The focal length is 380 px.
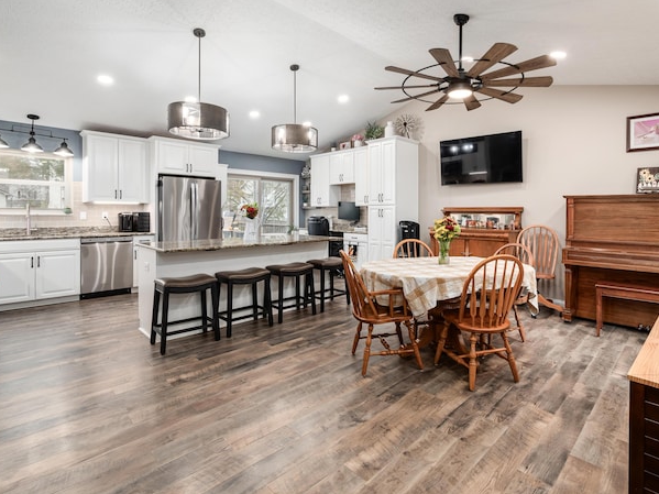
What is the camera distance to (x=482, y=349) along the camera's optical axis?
337cm

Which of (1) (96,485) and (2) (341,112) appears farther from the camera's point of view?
(2) (341,112)

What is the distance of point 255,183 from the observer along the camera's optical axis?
7.77 meters

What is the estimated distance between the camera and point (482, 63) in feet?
8.55

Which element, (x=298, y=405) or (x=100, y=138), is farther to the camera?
(x=100, y=138)

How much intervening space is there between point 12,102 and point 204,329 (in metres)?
3.83

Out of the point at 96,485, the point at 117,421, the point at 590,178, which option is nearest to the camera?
the point at 96,485

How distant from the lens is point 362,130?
23.9ft

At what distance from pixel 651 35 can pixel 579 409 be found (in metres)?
2.79

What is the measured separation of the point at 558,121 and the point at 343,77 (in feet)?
9.35

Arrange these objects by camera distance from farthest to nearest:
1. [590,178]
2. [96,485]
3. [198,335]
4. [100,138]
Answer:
[100,138] → [590,178] → [198,335] → [96,485]

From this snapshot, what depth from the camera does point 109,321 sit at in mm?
4251

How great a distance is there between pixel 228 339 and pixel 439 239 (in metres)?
2.18

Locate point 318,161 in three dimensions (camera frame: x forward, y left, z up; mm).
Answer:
(7651, 216, 1716)

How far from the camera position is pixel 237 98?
544 cm

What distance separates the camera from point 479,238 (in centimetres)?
523

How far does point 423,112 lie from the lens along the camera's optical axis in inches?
248

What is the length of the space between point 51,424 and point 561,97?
589 cm

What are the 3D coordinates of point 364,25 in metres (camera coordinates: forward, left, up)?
(3.64, -0.34, 2.10)

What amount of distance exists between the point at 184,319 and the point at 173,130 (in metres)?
1.78

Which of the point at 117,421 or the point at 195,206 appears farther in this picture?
the point at 195,206

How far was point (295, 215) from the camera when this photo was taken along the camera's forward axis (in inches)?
329

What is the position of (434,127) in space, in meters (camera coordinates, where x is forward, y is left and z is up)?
(6.16, -1.70, 1.94)
